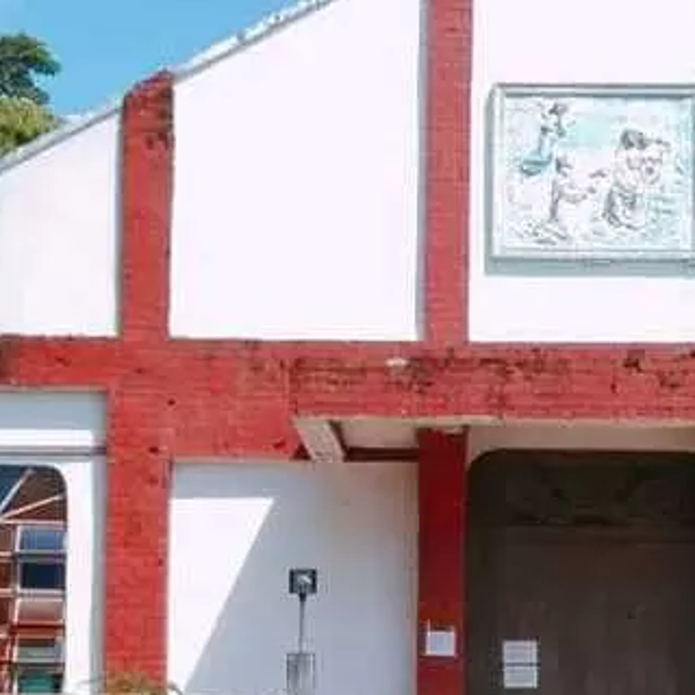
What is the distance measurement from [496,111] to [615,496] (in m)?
3.26

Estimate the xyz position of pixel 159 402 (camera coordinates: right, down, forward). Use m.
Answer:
(-1.49, 0.44, 20.12)

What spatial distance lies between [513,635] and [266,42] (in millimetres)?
5191

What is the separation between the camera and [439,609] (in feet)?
65.6

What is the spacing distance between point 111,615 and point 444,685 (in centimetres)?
268

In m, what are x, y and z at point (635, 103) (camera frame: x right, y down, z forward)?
(2.32, -1.96, 20.43)

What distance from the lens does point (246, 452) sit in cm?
2014

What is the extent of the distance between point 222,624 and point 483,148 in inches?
171

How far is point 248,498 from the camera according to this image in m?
20.2

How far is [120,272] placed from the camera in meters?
20.3

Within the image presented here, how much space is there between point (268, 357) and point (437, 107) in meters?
2.43

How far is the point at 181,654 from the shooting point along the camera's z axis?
20.0 meters

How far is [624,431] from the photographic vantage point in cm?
2025

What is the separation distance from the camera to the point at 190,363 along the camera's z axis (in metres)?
20.2

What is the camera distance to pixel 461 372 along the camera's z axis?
18687 mm

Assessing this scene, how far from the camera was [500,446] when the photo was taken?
2044cm

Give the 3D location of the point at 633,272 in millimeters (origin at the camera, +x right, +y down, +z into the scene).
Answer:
(2297, -602, 20346)

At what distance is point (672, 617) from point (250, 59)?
5659 millimetres
